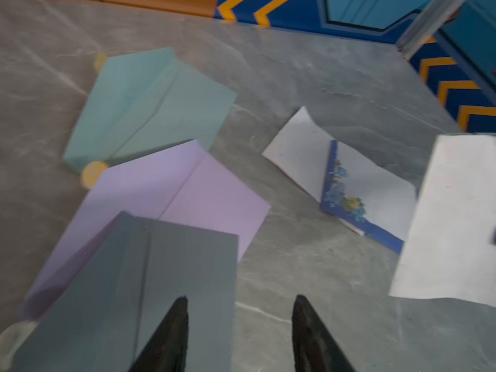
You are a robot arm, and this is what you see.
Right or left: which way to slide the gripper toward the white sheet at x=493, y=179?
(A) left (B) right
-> (B)
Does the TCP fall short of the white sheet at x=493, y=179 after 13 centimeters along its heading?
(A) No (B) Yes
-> (A)
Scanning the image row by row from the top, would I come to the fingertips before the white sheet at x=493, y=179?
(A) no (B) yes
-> (A)
